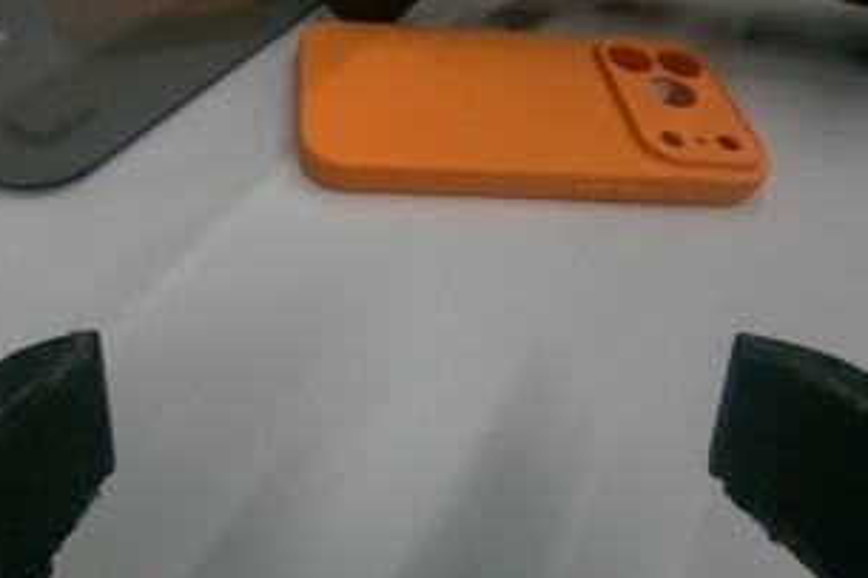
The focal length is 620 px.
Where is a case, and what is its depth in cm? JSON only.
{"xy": [493, 106], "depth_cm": 20.0}
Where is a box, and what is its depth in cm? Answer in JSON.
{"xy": [9, 69], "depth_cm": 20.1}
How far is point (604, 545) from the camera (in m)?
0.136
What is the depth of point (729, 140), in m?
0.200
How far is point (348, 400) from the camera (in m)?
0.150
